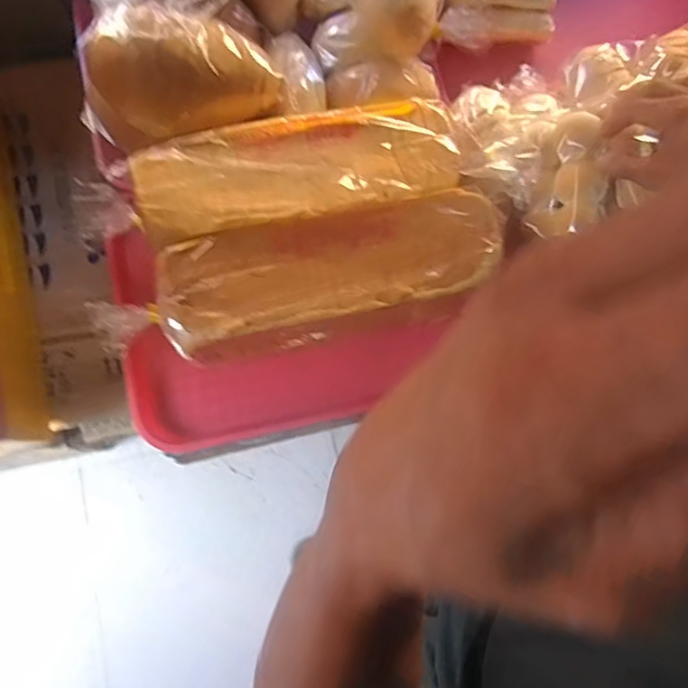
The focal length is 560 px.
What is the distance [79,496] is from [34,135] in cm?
83.4

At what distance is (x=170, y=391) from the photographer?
60.5 cm

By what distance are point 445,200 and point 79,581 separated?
3.987ft

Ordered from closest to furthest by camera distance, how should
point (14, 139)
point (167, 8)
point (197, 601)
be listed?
point (167, 8), point (14, 139), point (197, 601)

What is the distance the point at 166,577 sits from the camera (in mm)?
1290

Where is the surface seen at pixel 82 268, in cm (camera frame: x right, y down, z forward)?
(-35.3, -10.2, 76.1)

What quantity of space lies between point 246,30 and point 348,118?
18.6cm

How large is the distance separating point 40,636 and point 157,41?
1298mm

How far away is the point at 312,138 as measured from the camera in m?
0.562

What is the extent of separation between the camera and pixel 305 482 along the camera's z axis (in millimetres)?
1327

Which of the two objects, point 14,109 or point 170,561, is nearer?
point 14,109

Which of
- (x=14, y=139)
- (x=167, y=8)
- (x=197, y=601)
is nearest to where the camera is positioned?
(x=167, y=8)

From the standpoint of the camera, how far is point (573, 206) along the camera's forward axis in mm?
551

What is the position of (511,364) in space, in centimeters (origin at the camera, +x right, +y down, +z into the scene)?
(2.7, 0.3, 9.2)

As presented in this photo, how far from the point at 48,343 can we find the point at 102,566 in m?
0.779

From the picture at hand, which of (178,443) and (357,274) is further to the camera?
(178,443)

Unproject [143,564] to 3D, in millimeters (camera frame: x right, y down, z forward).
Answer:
(-460, 505, 1288)

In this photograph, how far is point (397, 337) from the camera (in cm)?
65.0

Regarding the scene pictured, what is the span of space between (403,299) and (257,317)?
139 mm

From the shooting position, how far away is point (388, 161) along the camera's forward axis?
571mm

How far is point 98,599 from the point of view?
1275mm

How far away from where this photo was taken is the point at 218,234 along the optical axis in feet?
1.780

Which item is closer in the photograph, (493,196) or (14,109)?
(493,196)
